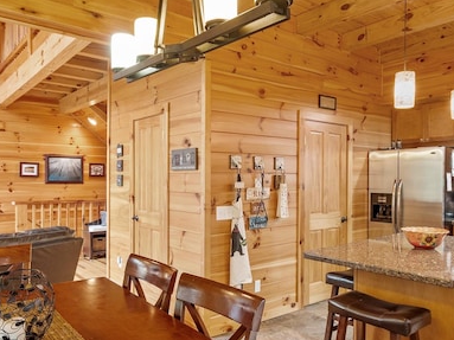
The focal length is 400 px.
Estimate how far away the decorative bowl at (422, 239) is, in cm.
256.6
